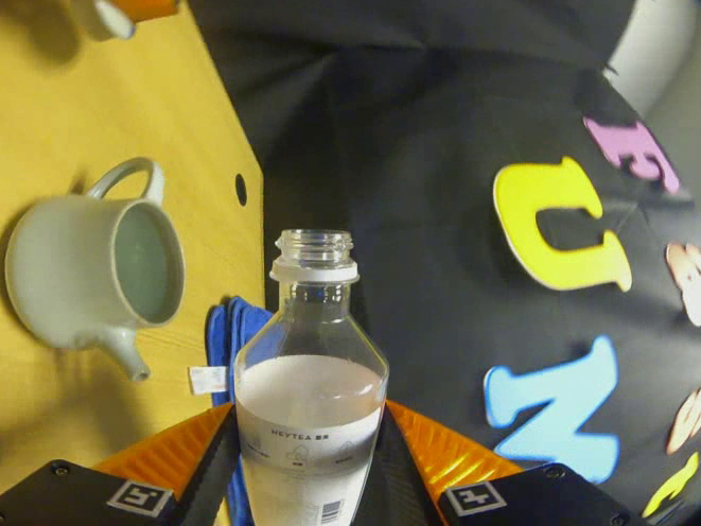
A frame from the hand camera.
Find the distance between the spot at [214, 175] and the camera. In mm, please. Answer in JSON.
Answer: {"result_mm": 425}
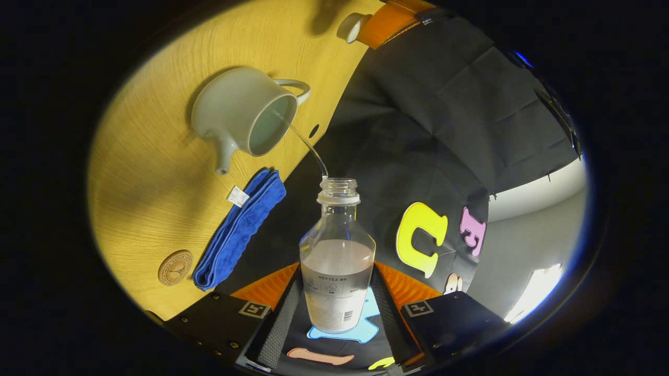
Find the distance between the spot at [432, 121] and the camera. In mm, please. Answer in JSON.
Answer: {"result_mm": 616}
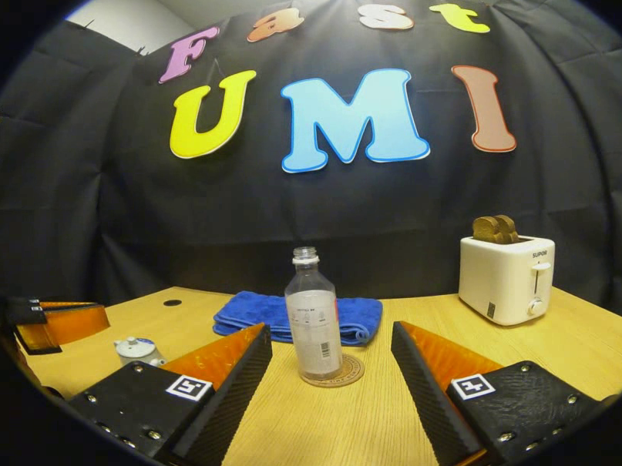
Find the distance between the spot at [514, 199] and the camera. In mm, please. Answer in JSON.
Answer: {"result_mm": 433}
